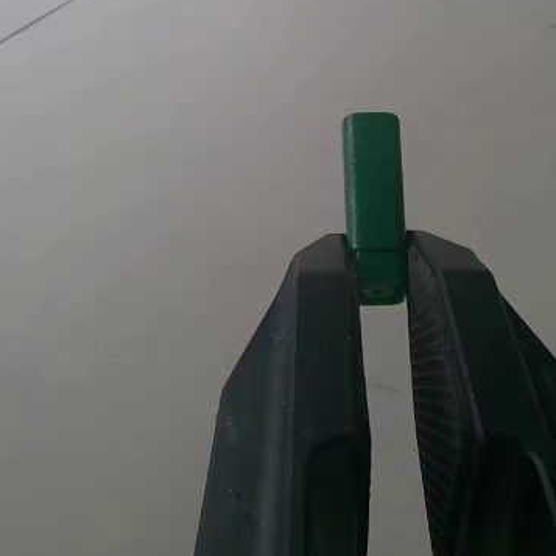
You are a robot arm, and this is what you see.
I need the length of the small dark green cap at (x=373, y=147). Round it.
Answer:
~3 centimetres
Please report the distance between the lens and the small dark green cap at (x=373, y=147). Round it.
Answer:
~10 centimetres
